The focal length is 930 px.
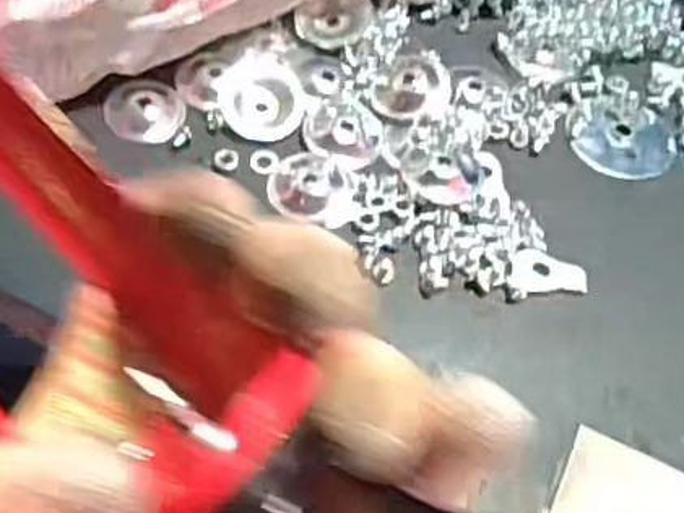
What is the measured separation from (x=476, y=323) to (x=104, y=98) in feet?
0.590

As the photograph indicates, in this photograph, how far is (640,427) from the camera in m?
0.336

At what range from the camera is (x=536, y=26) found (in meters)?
0.444

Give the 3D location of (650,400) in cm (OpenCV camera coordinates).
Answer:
(10.9, 5.1, 34.4)

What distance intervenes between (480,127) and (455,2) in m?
0.079

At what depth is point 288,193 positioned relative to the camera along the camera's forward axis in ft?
1.219

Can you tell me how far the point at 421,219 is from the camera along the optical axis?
14.58 inches

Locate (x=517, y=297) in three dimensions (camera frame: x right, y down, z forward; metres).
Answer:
(0.065, 0.016, 0.359)

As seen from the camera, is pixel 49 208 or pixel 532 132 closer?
pixel 49 208

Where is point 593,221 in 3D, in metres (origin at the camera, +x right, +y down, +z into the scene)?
(0.100, -0.014, 0.387)

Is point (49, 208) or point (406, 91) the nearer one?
point (49, 208)

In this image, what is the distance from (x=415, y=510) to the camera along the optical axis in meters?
0.173

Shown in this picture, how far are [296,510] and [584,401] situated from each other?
19.1 centimetres

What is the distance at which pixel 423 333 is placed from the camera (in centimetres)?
34.3

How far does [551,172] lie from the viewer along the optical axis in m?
0.398

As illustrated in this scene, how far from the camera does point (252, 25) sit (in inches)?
16.41

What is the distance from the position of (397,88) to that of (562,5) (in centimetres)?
10.2

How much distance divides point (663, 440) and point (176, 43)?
0.814 feet

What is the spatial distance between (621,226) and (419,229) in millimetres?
85

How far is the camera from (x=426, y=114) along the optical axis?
0.401m
